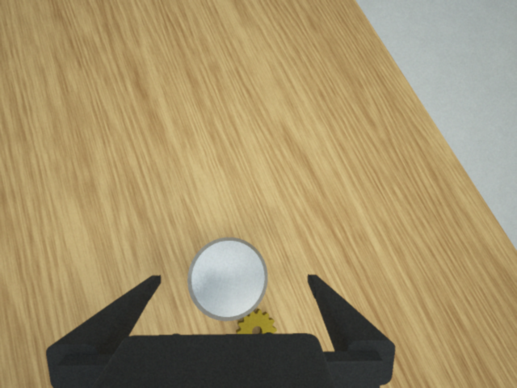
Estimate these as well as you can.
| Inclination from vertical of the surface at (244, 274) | 90 deg |
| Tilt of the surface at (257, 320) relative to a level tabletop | 0 deg |
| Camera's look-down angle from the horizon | 70 deg |
